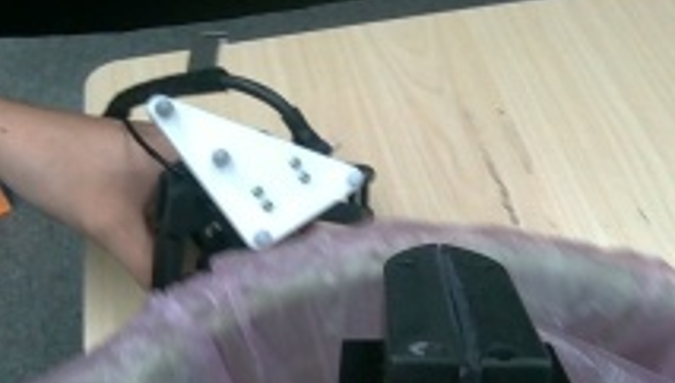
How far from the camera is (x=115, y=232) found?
1.119 ft

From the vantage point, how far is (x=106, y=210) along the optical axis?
1.117 ft

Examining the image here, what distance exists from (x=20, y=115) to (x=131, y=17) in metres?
1.090

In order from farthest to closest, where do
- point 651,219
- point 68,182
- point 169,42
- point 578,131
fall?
point 169,42 > point 578,131 > point 651,219 > point 68,182

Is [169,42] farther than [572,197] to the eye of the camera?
Yes

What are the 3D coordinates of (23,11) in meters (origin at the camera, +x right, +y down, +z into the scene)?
(-0.574, -0.329, 1.319)

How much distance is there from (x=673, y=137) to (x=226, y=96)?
12.39 inches

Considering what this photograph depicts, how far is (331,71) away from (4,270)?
93.0cm

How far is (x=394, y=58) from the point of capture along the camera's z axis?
0.526 m

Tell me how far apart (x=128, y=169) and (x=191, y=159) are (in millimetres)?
87

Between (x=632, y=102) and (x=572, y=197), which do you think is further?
(x=632, y=102)

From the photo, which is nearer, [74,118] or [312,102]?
[74,118]

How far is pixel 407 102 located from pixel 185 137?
0.831 feet

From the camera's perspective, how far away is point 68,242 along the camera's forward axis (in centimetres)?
125.1

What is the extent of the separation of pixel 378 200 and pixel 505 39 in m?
0.186

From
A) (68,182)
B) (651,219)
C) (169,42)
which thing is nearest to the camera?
(68,182)

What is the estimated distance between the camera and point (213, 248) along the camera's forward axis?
32.6 centimetres

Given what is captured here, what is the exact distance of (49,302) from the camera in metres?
1.167

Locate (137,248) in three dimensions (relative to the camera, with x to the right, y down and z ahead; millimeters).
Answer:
(-98, 29, 342)

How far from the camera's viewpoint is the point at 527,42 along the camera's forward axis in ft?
1.745

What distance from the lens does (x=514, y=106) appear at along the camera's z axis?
49.0cm

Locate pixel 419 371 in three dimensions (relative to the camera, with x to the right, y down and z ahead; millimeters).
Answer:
(9, 20, 75)

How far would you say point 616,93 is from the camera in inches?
19.50
